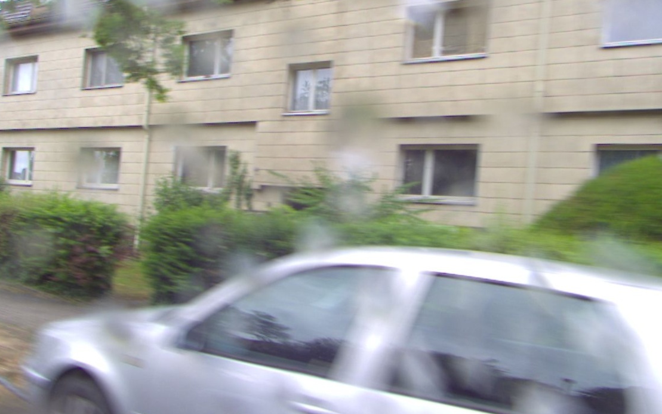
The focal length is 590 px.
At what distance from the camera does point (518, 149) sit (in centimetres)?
1088

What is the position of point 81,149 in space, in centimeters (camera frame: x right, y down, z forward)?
(-706, -154, 1662)

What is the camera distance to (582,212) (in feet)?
22.0

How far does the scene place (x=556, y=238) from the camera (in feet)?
19.6

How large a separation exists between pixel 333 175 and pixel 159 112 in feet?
22.3

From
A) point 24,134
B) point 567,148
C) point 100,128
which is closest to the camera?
point 567,148

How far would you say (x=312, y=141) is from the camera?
42.0ft

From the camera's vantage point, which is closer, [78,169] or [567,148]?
[567,148]

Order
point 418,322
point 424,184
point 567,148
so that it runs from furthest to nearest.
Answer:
point 424,184 → point 567,148 → point 418,322

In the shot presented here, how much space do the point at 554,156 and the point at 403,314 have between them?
9.21m

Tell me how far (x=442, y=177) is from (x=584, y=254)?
395 inches

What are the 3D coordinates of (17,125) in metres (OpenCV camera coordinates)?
(-9.54, -2.35, 17.88)

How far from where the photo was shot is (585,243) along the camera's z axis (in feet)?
18.8

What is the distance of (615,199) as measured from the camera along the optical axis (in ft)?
21.7

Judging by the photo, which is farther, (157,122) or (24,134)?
(24,134)

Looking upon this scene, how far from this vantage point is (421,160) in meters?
14.2

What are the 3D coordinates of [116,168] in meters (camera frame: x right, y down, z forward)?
(-6.05, -1.05, 16.55)

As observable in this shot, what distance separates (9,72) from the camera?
18556 mm

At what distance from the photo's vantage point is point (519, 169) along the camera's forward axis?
35.5ft

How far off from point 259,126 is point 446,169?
5.53m

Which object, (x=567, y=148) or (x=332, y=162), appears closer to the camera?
(x=567, y=148)

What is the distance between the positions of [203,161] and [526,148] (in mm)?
9477

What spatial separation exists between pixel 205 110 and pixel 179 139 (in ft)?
3.67
